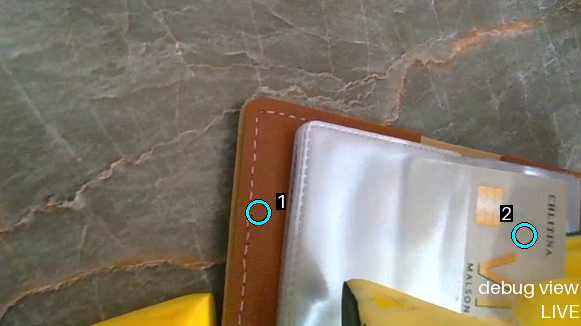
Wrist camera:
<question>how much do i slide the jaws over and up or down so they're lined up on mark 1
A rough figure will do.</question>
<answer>5 mm left, then 18 mm up</answer>
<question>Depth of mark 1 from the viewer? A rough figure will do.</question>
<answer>94 mm</answer>
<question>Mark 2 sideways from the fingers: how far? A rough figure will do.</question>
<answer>71 mm right</answer>
